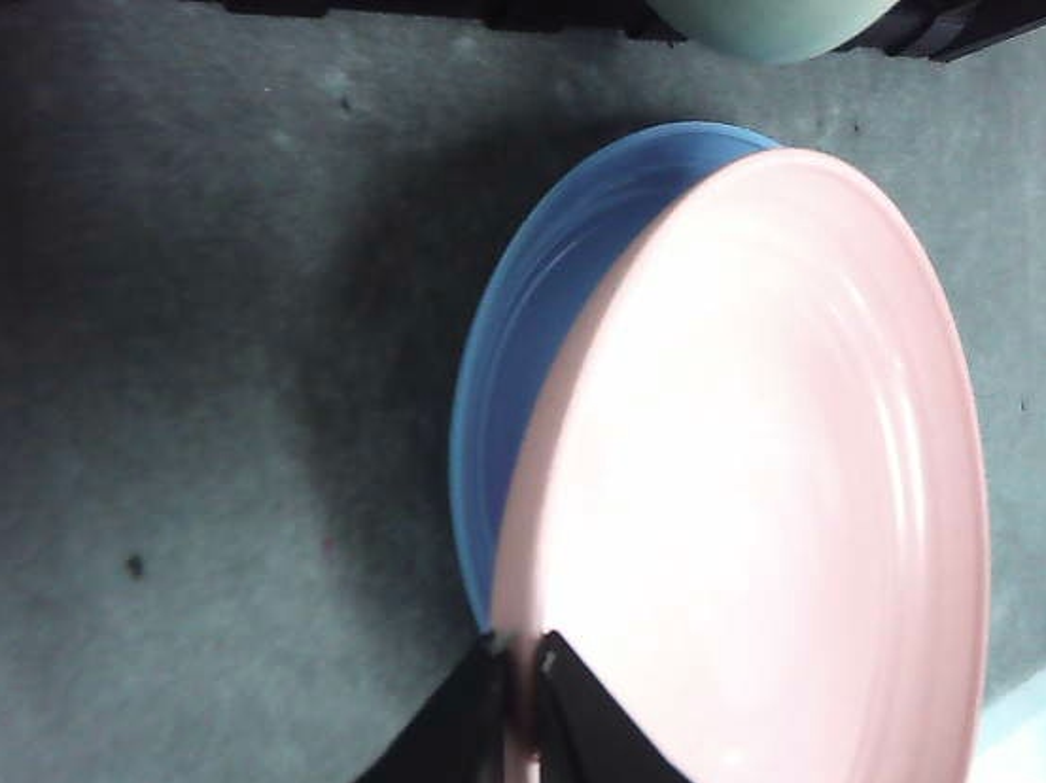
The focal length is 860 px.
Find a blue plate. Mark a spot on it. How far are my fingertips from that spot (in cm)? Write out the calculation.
Where the fingertips would meet: at (527, 661), depth ≈ 12.3 cm
Blue plate: at (553, 286), depth ≈ 23.4 cm
Ahead = object depth − fingertip depth = 23.4 − 12.3 = 11.1 cm
Right of the fingertips ≈ 0.8 cm
Down from the fingertips ≈ -7.6 cm
Straight-line distance = √(ahead² + right² + down²) = √(11.1² + 0.8² + (-7.6)²) = 13.5 cm
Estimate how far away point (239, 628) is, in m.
0.202
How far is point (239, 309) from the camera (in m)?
0.203
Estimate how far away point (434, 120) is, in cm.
23.3
